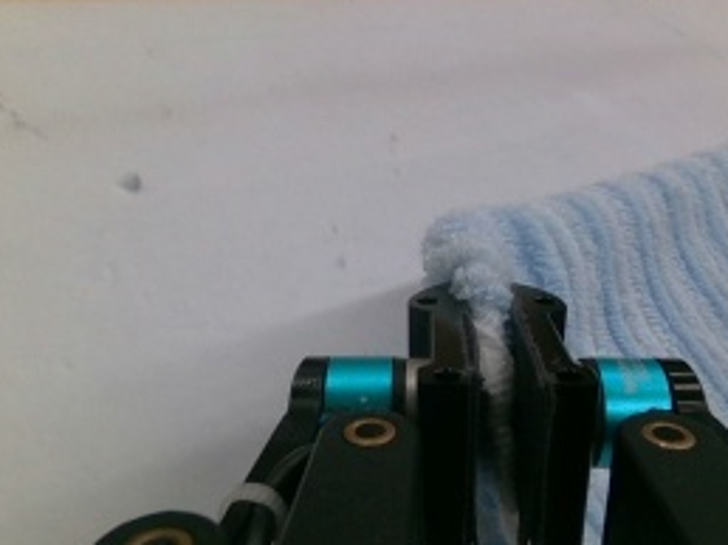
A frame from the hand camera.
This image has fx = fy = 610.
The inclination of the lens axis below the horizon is 46 degrees.
